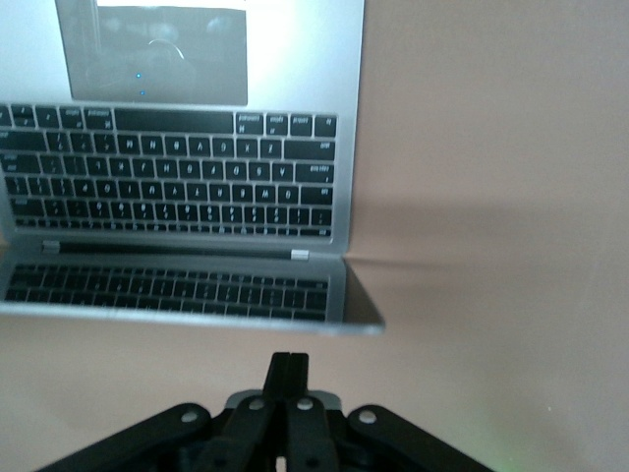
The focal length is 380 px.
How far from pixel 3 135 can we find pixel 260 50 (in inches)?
8.62

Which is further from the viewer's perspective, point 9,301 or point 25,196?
point 25,196

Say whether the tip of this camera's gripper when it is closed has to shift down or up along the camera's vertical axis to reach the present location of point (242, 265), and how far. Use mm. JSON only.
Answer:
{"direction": "up", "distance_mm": 35}

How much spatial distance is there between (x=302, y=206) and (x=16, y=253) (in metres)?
0.262

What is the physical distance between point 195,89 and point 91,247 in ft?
0.554

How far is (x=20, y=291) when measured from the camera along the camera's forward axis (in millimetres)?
307

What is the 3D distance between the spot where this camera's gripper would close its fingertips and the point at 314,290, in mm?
155

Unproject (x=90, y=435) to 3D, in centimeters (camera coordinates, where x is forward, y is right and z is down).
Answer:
(41.8, -25.1, 21.9)

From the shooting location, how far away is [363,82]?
11.63 inches

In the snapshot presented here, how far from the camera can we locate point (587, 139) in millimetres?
309

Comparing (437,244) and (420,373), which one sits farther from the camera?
(420,373)

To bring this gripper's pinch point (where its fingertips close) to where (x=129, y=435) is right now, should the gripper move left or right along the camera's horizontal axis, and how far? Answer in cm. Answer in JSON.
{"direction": "left", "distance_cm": 4.0}

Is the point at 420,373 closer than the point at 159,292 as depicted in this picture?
No

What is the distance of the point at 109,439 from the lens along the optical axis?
0.100 m

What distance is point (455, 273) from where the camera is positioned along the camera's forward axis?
1.146ft

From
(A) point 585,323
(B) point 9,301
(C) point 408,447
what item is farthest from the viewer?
(A) point 585,323

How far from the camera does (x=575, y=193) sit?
1.063 feet

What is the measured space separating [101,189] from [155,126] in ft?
0.240

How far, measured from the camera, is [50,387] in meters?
0.397

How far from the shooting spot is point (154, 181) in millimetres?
314

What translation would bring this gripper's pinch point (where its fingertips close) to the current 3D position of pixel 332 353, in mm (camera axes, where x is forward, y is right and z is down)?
(215, 26, 56)

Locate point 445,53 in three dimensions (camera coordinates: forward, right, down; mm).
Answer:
(288, 98, -141)

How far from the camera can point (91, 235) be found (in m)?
0.332

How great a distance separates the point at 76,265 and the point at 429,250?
313 mm

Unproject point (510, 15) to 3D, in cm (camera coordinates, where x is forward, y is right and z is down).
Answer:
(28.0, 14.4, -16.5)

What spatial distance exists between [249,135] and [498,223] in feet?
0.745

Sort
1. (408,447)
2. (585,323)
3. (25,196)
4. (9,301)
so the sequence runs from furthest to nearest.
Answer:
(585,323)
(25,196)
(9,301)
(408,447)
